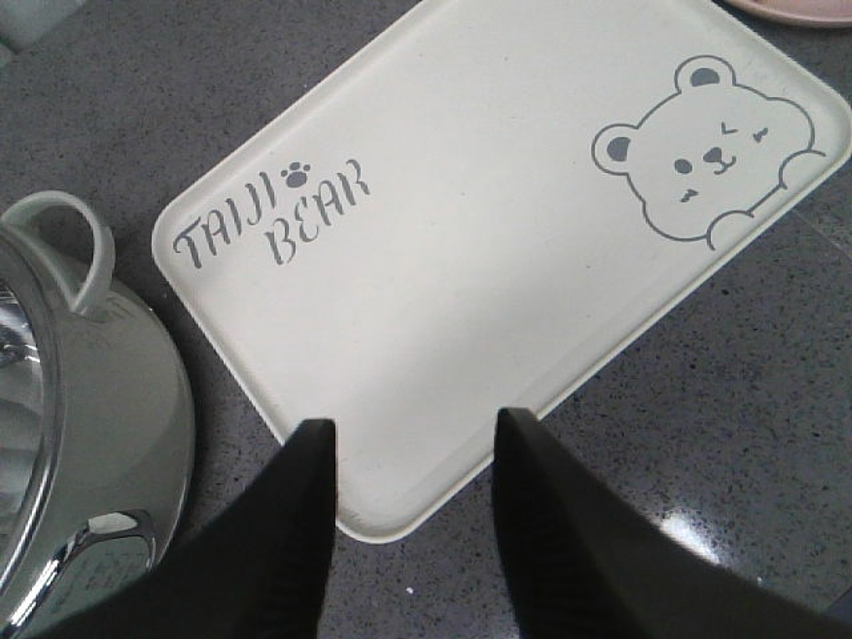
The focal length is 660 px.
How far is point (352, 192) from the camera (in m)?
0.436
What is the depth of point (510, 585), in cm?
10.9
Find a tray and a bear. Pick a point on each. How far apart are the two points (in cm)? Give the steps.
Tray: at (495, 196), depth ≈ 41.5 cm
Bear: at (711, 152), depth ≈ 39.6 cm
Gap in the image plane ≈ 12.8 cm
Depth gap = 41.5 − 39.6 = 1.9 cm
Straight-line distance = √(gap in the image plane² + depth gap²) = √(12.8² + 1.9²) = 12.9 cm
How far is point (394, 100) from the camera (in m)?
0.450
